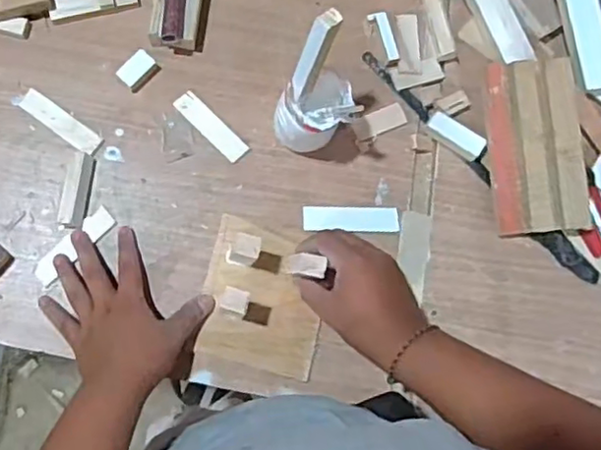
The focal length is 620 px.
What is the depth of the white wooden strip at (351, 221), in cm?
61.9
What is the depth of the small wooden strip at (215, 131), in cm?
64.0
